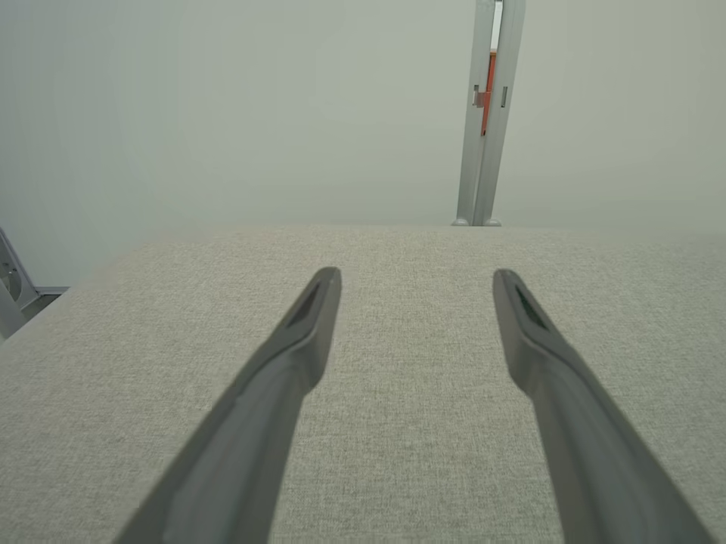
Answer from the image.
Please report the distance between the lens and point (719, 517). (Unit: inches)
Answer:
About 6.3in.
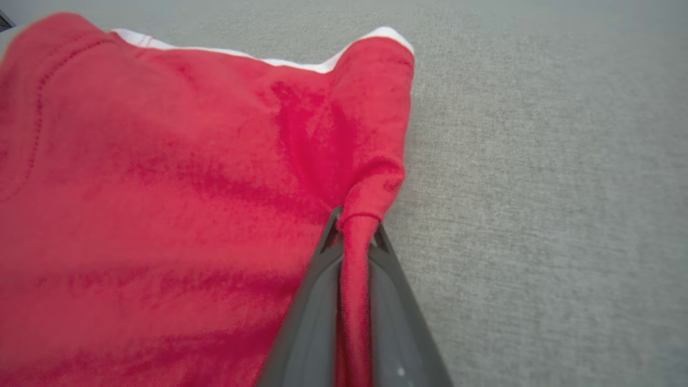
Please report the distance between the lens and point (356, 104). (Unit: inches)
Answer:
About 4.1in.
